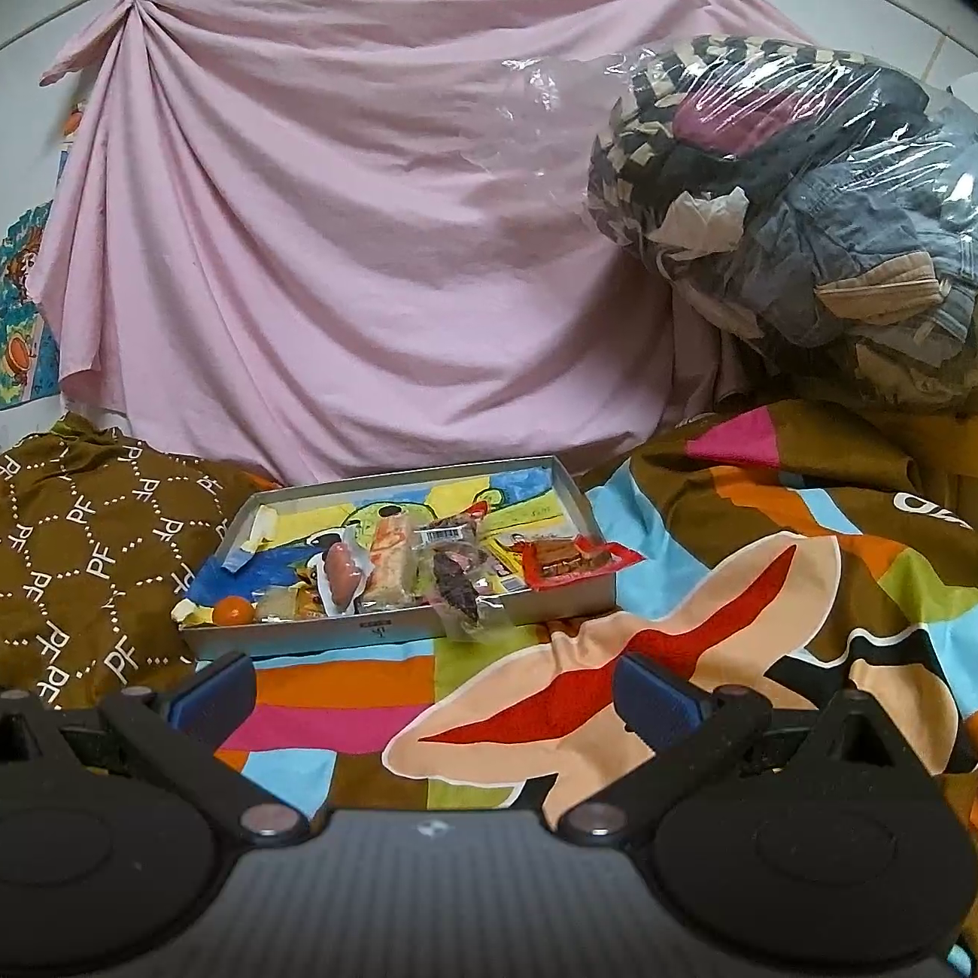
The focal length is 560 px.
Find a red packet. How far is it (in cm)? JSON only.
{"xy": [553, 562], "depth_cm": 42.8}
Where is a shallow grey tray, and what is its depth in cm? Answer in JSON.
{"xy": [590, 596], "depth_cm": 40.4}
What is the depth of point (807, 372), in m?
0.482
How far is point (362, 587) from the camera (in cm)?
41.0
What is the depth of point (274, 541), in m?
0.589
